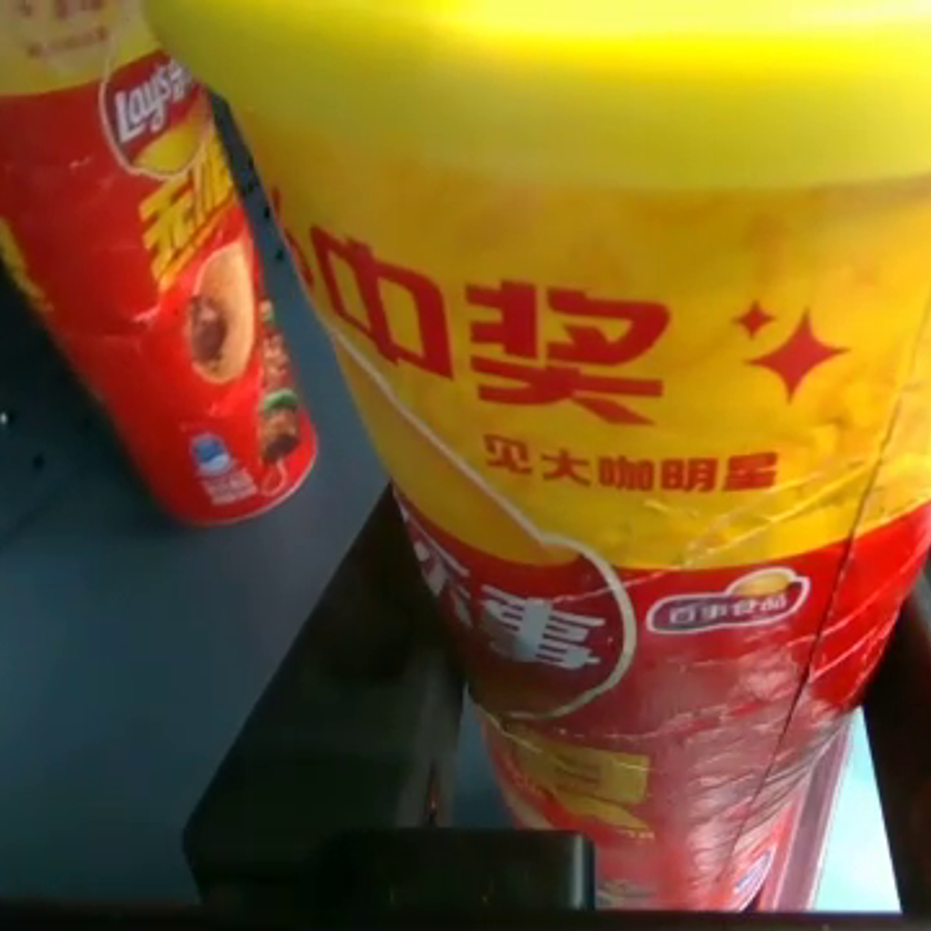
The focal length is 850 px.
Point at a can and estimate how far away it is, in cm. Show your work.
Location: (182, 259)
Edge pixels: (16, 283), (230, 166)
Apparent span = √((230 − 16)² + (283 − 166)²) = 244 px
Actual span ≈ 6.8 cm
Distance from the camera = focal length × actual span / apparent span = 850 × 6.8 / 244 = 23.7 cm
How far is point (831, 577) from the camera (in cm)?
6.9
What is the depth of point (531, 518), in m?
0.063
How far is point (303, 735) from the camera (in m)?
0.076
